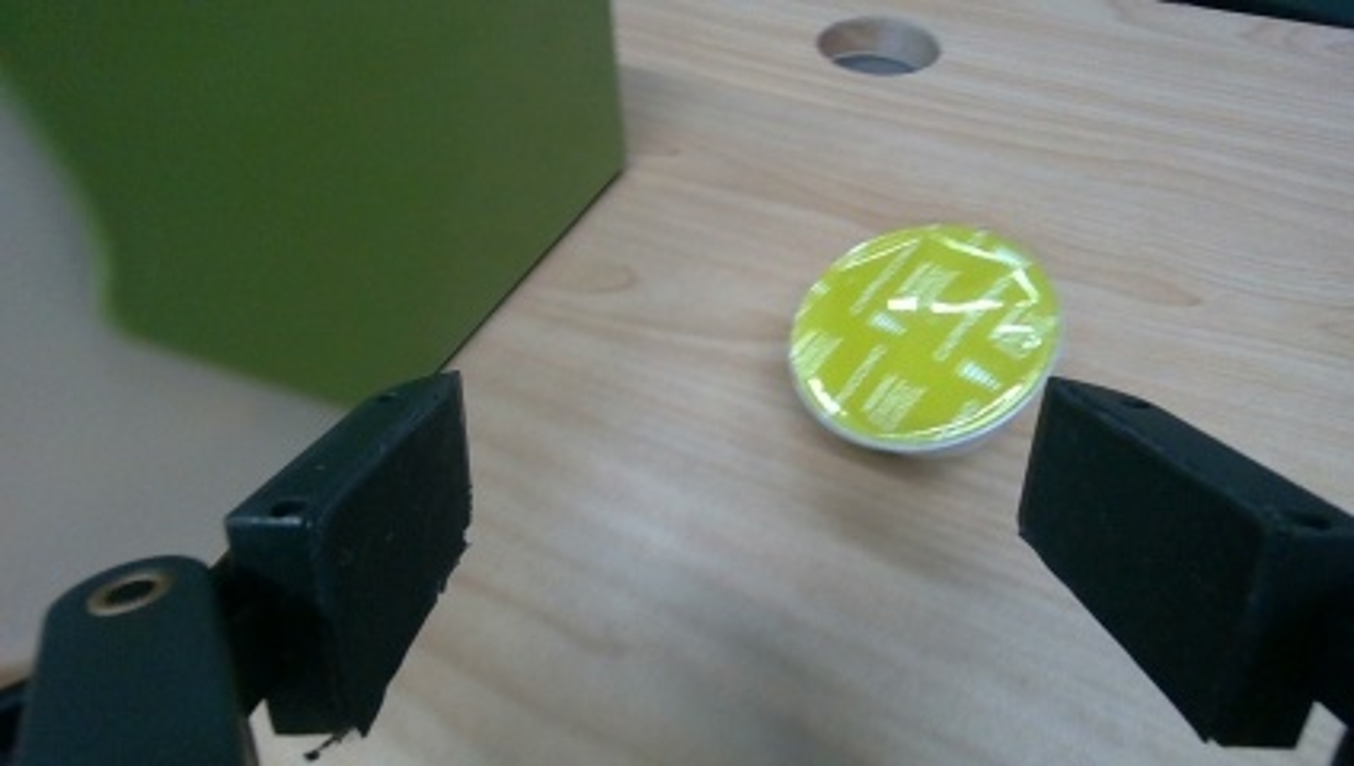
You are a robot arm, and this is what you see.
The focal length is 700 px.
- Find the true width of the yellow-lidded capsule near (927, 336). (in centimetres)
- 5.9 centimetres
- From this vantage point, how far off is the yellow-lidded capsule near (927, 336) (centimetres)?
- 15.9 centimetres
